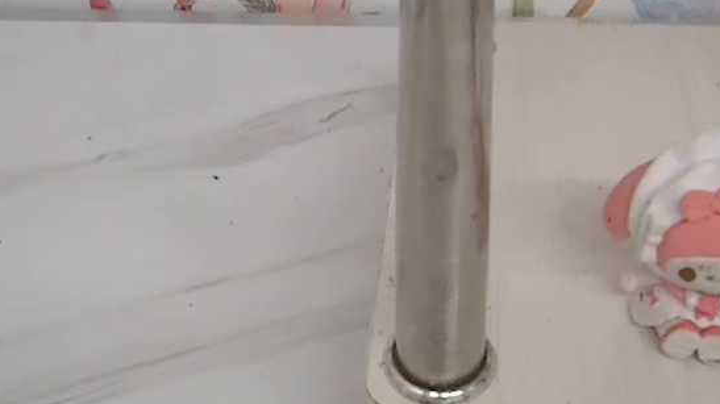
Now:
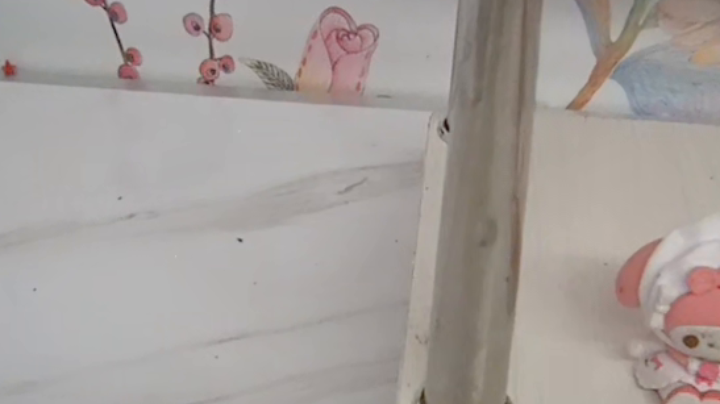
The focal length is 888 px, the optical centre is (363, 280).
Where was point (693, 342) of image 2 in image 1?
[689, 275]
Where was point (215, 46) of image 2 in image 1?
out of view
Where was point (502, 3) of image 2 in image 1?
out of view
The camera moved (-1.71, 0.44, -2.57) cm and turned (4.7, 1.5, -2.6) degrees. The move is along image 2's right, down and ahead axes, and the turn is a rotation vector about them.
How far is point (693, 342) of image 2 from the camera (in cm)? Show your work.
Same point in image 1: (689, 275)
Lens distortion: small
Corrected for the turn = (689, 275) rotated by (-4.7, -1.5, 2.6) degrees = (662, 362)
Disparity in x = 662 - 693 = -31 px
Pixels from centre = 662 - 363 = 299 px
Depth = (focal length * move right - pixels from centre * move ahead) / disparity = (888 * (-1.71) - 299 * (-2.57)) / (-31) = (-1518.48 - (-768.43)) / (-31) = -750.05 / (-31) = 24.2 cm
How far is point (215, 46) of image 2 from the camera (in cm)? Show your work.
Same point in image 1: out of view, so can't triangulate
Depth: about 58.7 cm
